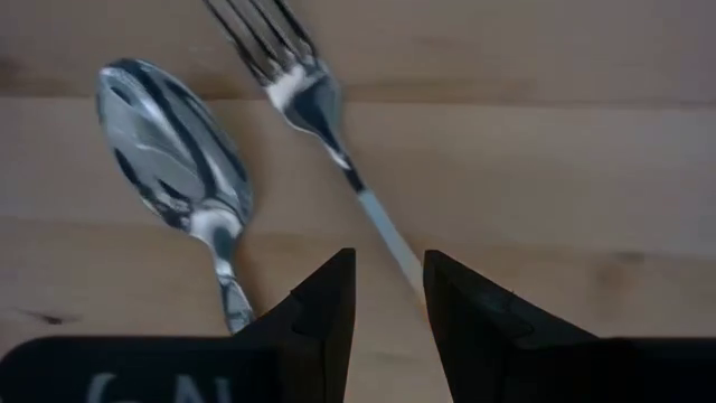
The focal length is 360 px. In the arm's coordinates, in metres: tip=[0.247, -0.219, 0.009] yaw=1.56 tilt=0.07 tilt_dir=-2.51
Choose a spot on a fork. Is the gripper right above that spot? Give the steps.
Fork: at (313, 112)
Going straight down, the gripper lands at: (392, 244)
Error right in the picture ≈ -0.025 m
Error up in the picture ≈ 0.046 m
Picture right, in the arm's axes = (cos(yaw), sin(yaw)) = (cos(1.56), sin(1.56)) = (0.011, 1.000)
Picture up, in the arm's axes = (-sin(yaw), cos(yaw)) = (-1.000, 0.011)
Move = error right × picture right + error up × picture up = -0.025 × (0.011, 1.000) + 0.046 × (-1.000, 0.011) = (-0.046, -0.024) m
Target = tip + move = (0.247, -0.219) + (-0.046, -0.024) = (0.201, -0.243) m
Distance to move = √((-0.046)² + (-0.024)²) = 0.052 m
Lined up (within 0.02 m)? 0.052 ≥ 0.02, so no
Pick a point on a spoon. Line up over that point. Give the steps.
Spoon: at (179, 157)
Going straight down, the gripper lands at: (392, 244)
Error right in the picture ≈ -0.070 m
Error up in the picture ≈ 0.031 m
Picture right, in the arm's axes = (cos(yaw), sin(yaw)) = (cos(1.56), sin(1.56)) = (0.011, 1.000)
Picture up, in the arm's axes = (-sin(yaw), cos(yaw)) = (-1.000, 0.011)
Move = error right × picture right + error up × picture up = -0.070 × (0.011, 1.000) + 0.031 × (-1.000, 0.011) = (-0.032, -0.070) m
Target = tip + move = (0.247, -0.219) + (-0.032, -0.070) = (0.215, -0.289) m
Distance to move = √((-0.032)² + (-0.070)²) = 0.077 m
Already lined up (within 0.02 m)? 0.077 ≥ 0.02, so no
